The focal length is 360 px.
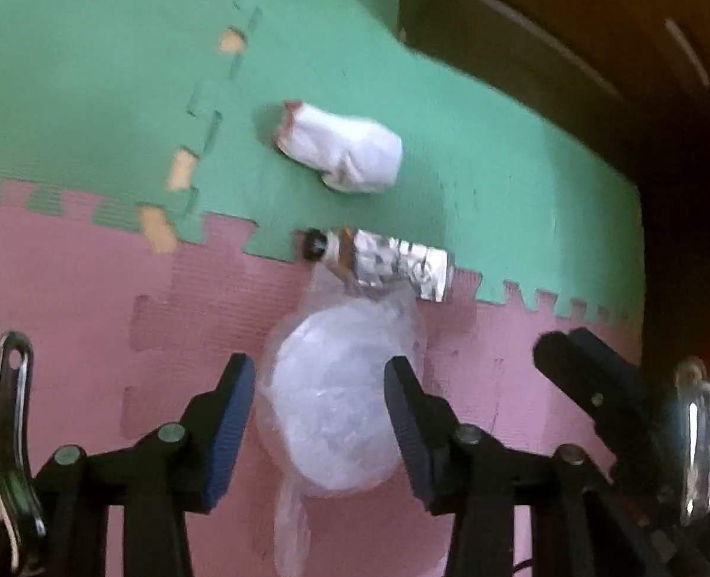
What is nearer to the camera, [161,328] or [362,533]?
[161,328]

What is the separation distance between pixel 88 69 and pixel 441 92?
28.7 cm

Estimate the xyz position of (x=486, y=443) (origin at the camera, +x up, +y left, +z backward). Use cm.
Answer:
(-3.8, -3.3, -7.9)

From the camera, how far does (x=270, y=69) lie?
0.729 ft

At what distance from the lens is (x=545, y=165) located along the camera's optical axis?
30.7 centimetres

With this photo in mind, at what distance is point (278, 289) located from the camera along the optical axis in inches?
8.61

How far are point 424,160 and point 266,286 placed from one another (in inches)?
5.90

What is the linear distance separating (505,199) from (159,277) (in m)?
0.272

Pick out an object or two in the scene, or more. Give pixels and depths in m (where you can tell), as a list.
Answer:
- crumpled white wad (341,155): 0.195 m
- tube (385,264): 0.242 m
- clear plastic bag (331,398)
- foam floor mat (65,63): 0.168 m

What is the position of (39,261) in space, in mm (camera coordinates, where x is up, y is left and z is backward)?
(14, 201, -166)

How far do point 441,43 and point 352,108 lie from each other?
4.14 inches

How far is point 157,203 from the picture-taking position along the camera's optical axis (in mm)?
195

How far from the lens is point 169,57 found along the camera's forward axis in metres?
0.197

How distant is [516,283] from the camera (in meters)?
0.283

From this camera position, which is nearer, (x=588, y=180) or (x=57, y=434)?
(x=57, y=434)

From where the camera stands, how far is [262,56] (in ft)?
0.724

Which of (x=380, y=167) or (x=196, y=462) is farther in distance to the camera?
(x=380, y=167)

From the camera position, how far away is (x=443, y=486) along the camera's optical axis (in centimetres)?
7.0
